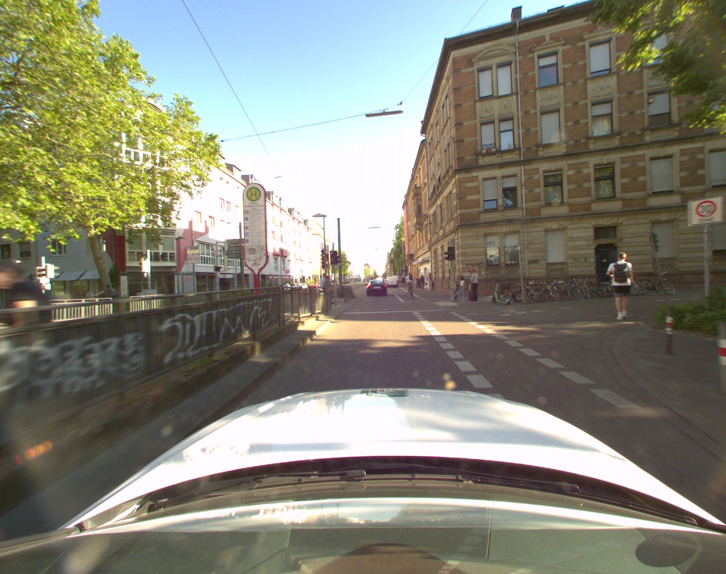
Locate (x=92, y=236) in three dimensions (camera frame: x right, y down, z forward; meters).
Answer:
(-23.83, -4.49, 27.60)

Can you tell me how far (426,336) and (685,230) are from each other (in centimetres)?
1884

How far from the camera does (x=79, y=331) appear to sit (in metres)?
2.57

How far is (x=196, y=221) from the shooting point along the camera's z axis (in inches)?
1294

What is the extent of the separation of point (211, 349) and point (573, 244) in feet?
65.7

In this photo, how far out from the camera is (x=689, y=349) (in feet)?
16.3

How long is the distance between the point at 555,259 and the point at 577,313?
974 cm

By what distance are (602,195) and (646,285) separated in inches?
249

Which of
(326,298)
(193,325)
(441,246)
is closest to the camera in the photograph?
(193,325)

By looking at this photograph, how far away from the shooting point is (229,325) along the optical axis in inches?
193

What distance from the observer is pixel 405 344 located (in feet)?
21.1

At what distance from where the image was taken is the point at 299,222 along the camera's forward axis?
230ft

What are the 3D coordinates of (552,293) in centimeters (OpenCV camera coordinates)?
(901, 33, 1349)

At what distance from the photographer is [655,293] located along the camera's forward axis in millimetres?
14025

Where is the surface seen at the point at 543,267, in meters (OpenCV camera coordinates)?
(11.35, -1.22, 17.78)

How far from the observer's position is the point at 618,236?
651 inches

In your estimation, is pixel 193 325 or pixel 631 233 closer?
pixel 193 325

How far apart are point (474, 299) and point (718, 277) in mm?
13235

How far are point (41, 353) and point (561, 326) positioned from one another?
31.5 feet

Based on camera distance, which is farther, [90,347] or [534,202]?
[534,202]

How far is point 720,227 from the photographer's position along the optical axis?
15.0 m

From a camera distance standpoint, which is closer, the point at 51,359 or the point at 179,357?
the point at 51,359

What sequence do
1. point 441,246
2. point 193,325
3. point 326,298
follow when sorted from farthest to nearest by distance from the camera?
point 441,246 > point 326,298 > point 193,325
